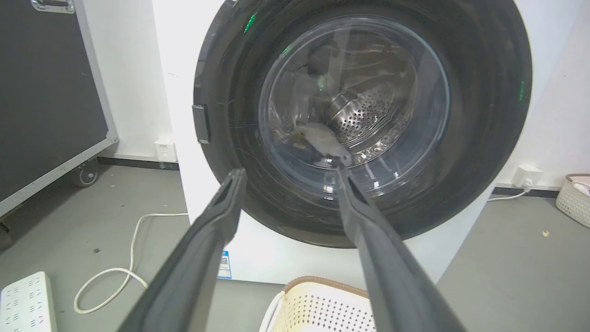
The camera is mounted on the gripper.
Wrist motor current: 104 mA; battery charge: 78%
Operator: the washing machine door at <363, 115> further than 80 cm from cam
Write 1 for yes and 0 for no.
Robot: 0
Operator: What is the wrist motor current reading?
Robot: The wrist motor current is 104 mA.
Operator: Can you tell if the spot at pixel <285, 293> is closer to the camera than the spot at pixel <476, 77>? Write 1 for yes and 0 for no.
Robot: 0
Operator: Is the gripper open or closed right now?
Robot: The gripper is open, with a clear gap between its two fingers.
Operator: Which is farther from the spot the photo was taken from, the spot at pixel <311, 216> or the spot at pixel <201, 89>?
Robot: spot at pixel <311, 216>
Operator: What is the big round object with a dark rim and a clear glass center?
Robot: It is the door of a front-loading washing machine.
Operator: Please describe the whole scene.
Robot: A gripper with two dark fingers is facing a white front-loading washing machine on a grey floor. A cream basket with small holes sits in front of the machine, and a white cable and a white power strip lie to the left. A dark panel with a metal frame and a caster wheel stands at the left edge.
